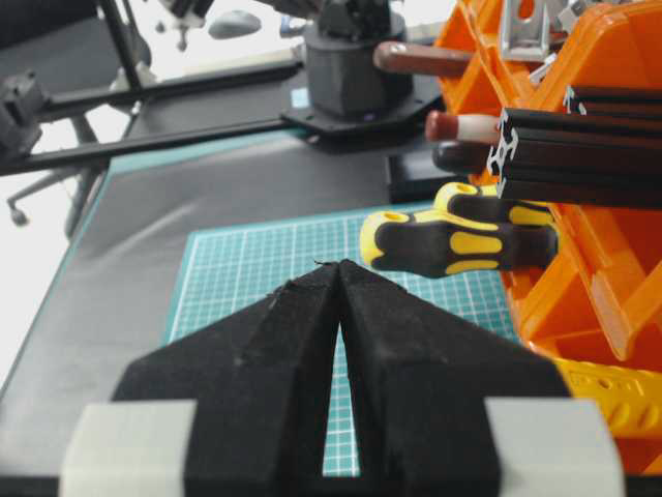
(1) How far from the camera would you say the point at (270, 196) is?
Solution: roughly 62.9 cm
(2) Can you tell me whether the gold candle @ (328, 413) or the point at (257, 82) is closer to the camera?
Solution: not in frame
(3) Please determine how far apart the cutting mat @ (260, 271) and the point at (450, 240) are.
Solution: roughly 28.1 cm
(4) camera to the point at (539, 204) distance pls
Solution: roughly 31.1 cm
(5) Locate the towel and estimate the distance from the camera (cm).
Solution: can't see any towel
